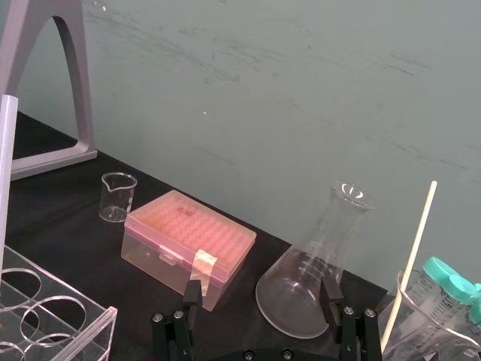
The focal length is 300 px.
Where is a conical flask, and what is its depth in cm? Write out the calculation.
Position in the image: (301, 286)
Edges: (282, 332), (338, 182)
Size in pixels = √((338 − 282)² + (332 − 182)²) = 160 px
Real size ≈ 15.4 cm
Distance = focal length × real size / size in pixels = 300 × 15.4 / 160 = 28.9 cm
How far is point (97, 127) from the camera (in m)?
0.807
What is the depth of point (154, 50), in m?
0.679
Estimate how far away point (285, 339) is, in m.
0.282
